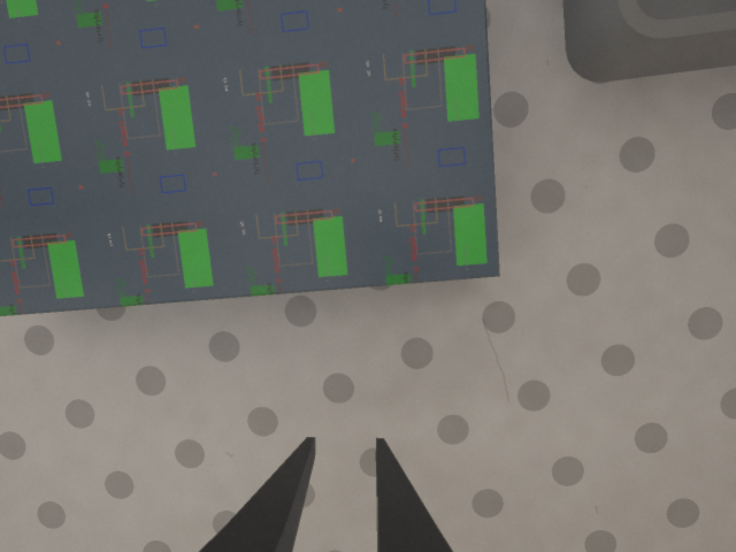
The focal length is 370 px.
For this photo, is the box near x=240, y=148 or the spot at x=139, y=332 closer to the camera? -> The box near x=240, y=148
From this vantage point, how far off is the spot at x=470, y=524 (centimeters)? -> 17.5 cm
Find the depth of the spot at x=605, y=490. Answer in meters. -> 0.170 m
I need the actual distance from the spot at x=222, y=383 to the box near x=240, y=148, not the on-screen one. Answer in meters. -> 0.106 m
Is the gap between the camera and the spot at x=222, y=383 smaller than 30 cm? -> Yes
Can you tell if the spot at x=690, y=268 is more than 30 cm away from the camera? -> No
